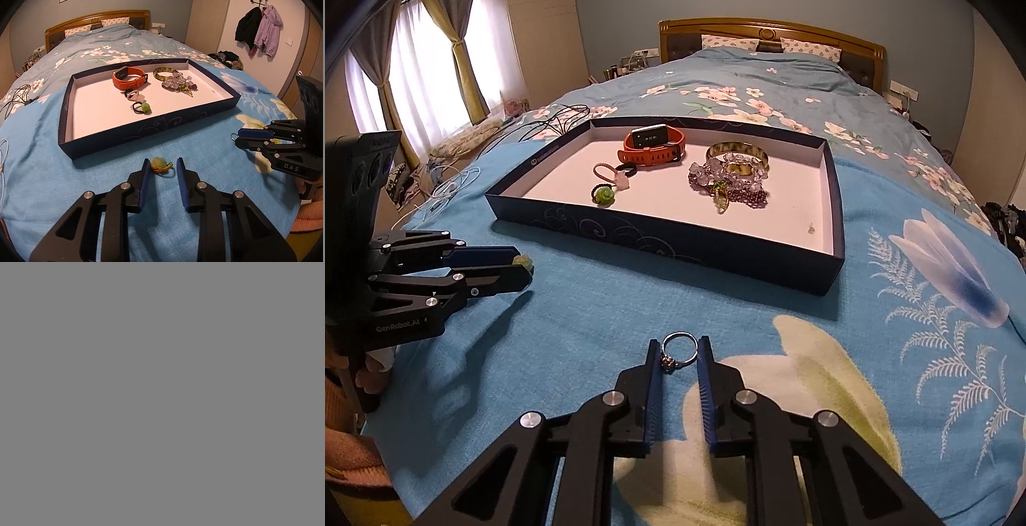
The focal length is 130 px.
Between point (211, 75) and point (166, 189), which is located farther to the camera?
point (211, 75)

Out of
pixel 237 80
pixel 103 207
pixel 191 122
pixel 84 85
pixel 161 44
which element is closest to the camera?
pixel 103 207

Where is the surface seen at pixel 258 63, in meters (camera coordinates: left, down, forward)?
(-1.226, -0.858, 1.060)

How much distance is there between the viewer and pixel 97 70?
0.220m

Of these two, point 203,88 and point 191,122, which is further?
point 203,88

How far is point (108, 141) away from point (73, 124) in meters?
0.078

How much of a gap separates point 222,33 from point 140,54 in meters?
1.635

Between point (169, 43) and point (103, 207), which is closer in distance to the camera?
point (103, 207)

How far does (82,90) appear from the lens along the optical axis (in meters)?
0.208

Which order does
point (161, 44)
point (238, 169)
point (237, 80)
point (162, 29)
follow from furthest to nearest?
point (162, 29), point (161, 44), point (237, 80), point (238, 169)

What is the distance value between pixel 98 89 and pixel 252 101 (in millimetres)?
372

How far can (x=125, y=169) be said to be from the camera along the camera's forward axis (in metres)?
0.125

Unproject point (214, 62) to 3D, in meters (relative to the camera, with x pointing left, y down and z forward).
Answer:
(-0.377, -0.486, 0.731)

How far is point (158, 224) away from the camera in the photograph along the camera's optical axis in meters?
0.092

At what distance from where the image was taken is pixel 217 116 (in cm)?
19.9

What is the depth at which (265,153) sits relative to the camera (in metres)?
0.112

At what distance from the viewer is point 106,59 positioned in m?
0.435

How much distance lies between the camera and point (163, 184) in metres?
0.119

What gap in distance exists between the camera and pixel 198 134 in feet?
0.552

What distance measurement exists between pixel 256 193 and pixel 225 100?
0.494ft

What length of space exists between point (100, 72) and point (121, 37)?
51.48 inches

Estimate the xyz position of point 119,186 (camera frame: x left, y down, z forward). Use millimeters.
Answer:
(30, 40, 80)

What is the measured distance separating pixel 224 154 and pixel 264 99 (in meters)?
0.315
